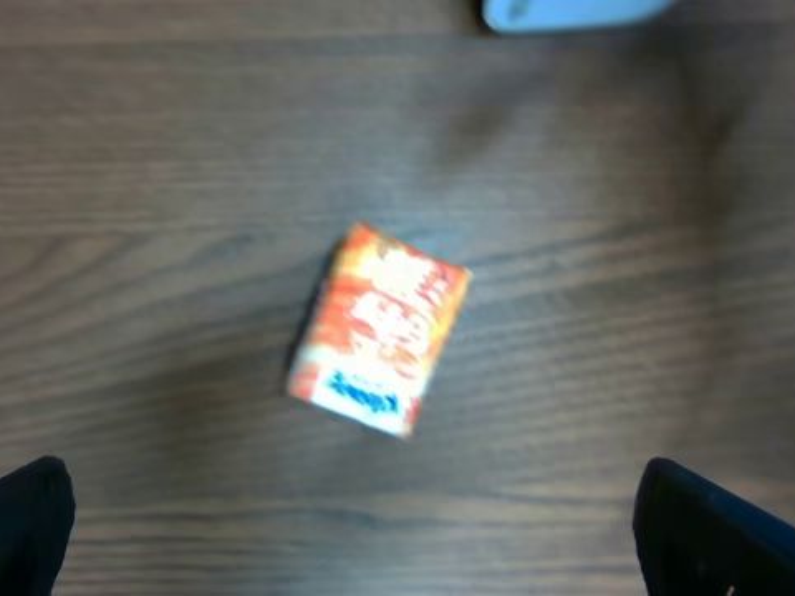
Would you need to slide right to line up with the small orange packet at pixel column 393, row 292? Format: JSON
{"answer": true}
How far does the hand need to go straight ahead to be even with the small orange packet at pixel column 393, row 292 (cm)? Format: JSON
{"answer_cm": 12.4}
